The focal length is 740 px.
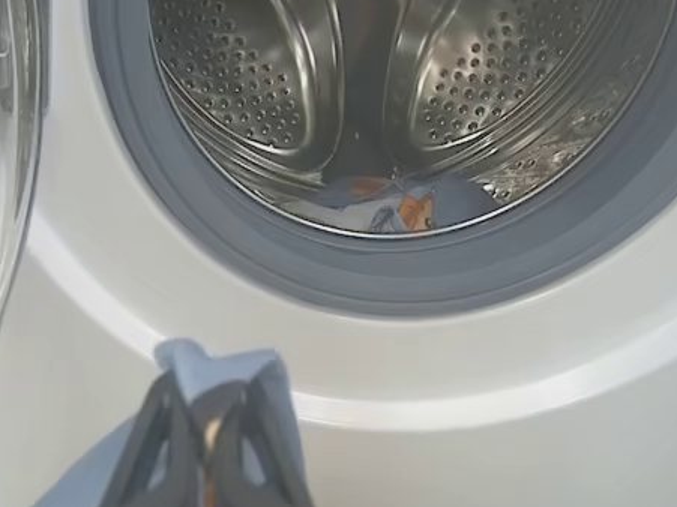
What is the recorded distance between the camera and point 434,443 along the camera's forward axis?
471 millimetres

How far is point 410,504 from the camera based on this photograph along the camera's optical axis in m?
0.500

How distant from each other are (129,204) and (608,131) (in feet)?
0.865

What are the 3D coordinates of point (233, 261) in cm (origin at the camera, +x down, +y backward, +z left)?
(0.5, -41.6, 6.0)

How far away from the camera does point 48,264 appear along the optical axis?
38.8 centimetres

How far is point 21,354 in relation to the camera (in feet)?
1.366

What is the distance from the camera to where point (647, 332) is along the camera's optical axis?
1.469ft

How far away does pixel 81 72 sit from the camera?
34.8 centimetres

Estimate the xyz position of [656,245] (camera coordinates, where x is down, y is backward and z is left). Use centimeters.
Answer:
(-0.4, -42.5, -16.8)

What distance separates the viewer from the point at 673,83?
0.392 meters

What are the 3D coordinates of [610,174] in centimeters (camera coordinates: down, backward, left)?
(-4.1, -41.7, -14.1)

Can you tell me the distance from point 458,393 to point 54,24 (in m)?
0.313

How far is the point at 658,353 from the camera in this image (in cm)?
44.6

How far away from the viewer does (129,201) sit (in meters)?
0.388
